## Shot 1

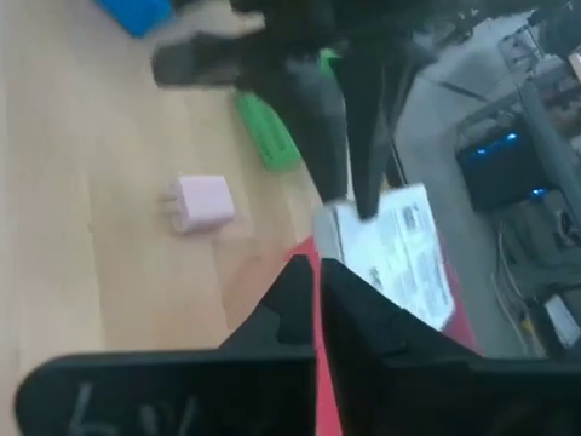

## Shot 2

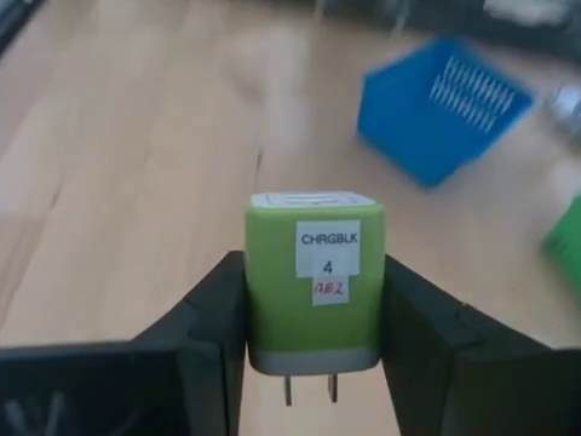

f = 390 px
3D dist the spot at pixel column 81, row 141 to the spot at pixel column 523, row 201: 0.4 meters
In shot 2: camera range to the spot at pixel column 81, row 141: 0.3 meters
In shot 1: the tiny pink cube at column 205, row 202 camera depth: 0.3 meters
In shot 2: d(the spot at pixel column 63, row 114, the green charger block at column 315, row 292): 0.3 meters
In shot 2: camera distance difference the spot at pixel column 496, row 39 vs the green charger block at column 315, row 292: 0.5 meters
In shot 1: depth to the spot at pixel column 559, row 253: 2.9 meters
